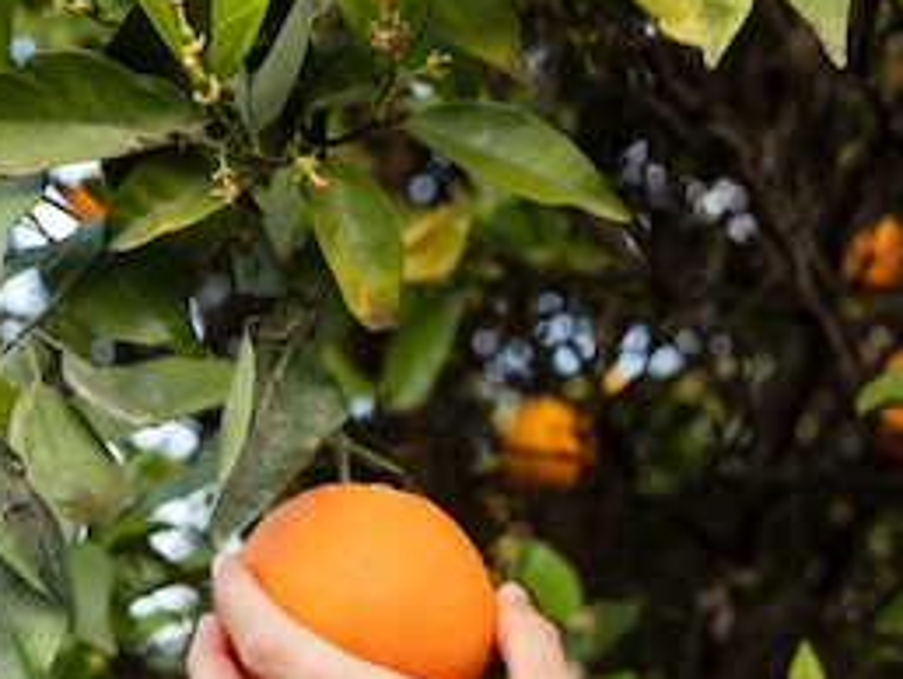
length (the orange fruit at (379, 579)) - 0.072 m.
